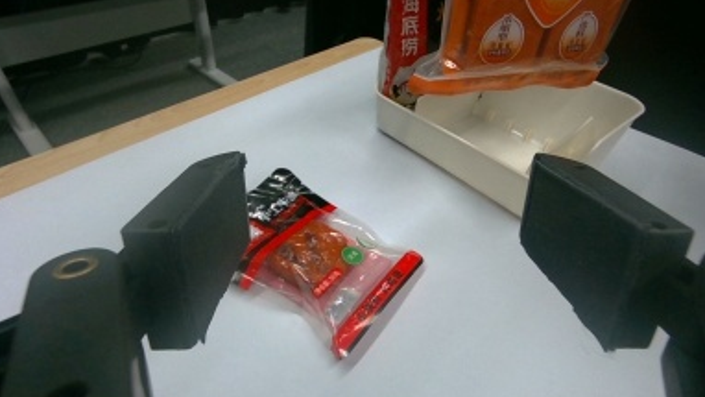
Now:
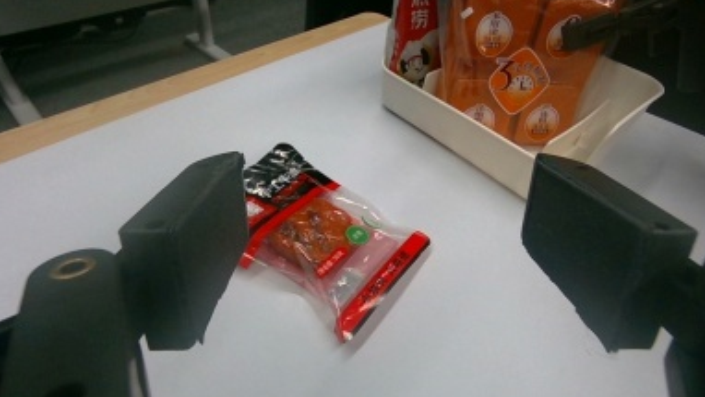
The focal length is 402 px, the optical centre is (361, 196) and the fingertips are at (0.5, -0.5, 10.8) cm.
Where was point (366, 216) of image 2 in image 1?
[361, 237]
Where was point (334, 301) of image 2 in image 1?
[331, 320]
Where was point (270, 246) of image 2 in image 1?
[269, 268]
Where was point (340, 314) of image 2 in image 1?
[336, 332]
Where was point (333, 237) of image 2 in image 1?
[329, 257]
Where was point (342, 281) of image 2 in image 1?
[338, 300]
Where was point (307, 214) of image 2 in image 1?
[304, 236]
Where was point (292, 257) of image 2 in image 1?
[290, 278]
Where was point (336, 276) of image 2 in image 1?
[333, 295]
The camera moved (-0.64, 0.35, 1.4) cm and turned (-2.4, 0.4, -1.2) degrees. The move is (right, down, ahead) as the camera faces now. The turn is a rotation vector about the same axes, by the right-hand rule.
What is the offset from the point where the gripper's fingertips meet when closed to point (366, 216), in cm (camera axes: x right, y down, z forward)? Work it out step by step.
Match in image 1: (361, 237)
Lens distortion: small
Without the rotation = (361, 237) rotated by (2.4, -0.4, 1.2) degrees = (358, 220)
Parallax in x = 358 - 366 = -8 px, too small to triangulate
Depth ≈ 31.4 cm
Right of the camera = (x - centre x) * depth / focal length = (366 - 361) * 31.4 / 402 = 0.4 cm
Down from the camera = (y - centre y) * depth / focal length = (216 - 196) * 31.4 / 402 = 1.6 cm
From the fingertips = (right, down, depth) - fingertips = (0.4, 1.6, 31.4) - (0.5, -0.5, 10.8) = (-0.1, 2.1, 20.6) cm
Is that point where the fingertips would close? no
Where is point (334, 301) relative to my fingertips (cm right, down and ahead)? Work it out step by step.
Match in image 1: (331, 320)
Lens distortion: small
Without the rotation = (331, 320) rotated by (2.4, -0.4, 1.2) degrees = (326, 301)
Parallax in x = 326 - 334 = -8 px, too small to triangulate
Depth ≈ 25.7 cm
Right of the camera = (x - centre x) * depth / focal length = (334 - 361) * 25.7 / 402 = -1.7 cm
Down from the camera = (y - centre y) * depth / focal length = (301 - 196) * 25.7 / 402 = 6.7 cm
From the fingertips = (right, down, depth) - fingertips = (-1.7, 6.7, 25.7) - (0.5, -0.5, 10.8) = (-2.2, 7.2, 14.9) cm
Is that point where the fingertips would close? no
